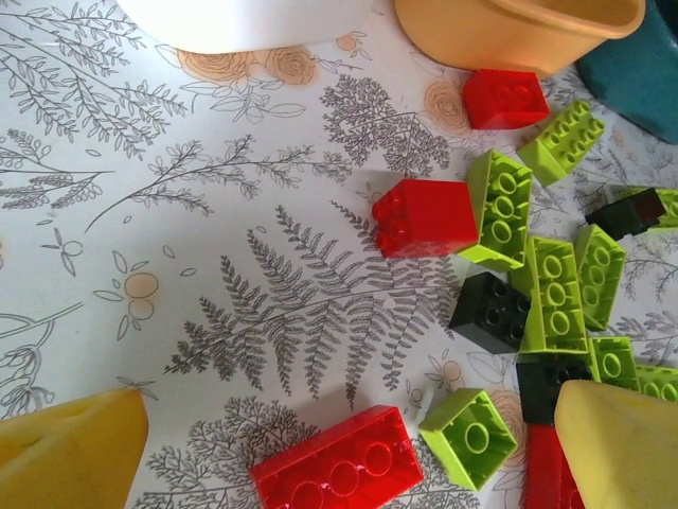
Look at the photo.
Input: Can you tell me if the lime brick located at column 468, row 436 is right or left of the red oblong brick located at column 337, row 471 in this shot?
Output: right
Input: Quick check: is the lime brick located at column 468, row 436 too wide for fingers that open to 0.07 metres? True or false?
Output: false
